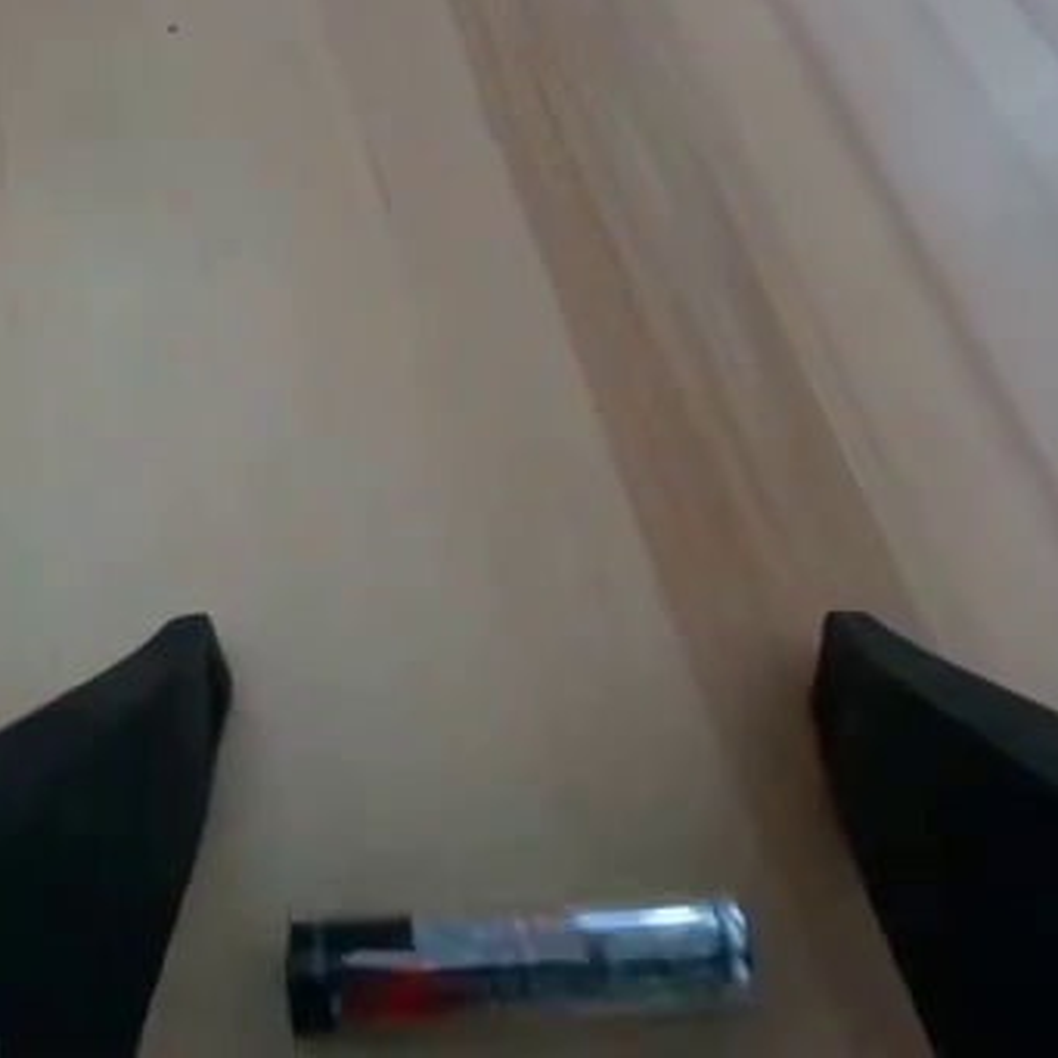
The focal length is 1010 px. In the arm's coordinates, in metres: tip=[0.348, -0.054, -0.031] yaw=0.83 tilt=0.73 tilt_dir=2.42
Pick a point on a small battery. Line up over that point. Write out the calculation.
Small battery: pixel (519, 957)
Going straight down, the gripper lands at: (496, 675)
Error right in the picture ≈ -0.001 m
Error up in the picture ≈ -0.027 m
Picture right, in the arm's axes = (cos(yaw), sin(yaw)) = (cos(0.83), sin(0.83)) = (0.675, 0.738)
Picture up, in the arm's axes = (-sin(yaw), cos(yaw)) = (-0.738, 0.675)
Move = error right * picture right + error up * picture up = -0.001 * (0.675, 0.738) + (-0.027) * (-0.738, 0.675) = (0.019, -0.019) m
Target = tip + move = (0.348, -0.054) + (0.019, -0.019) = (0.367, -0.073) m
Length of the move = sqrt(0.019^2 + (-0.019)^2) = 0.027 m
Lined up before moving (within 0.02 m)? 0.027 >= 0.02, so no
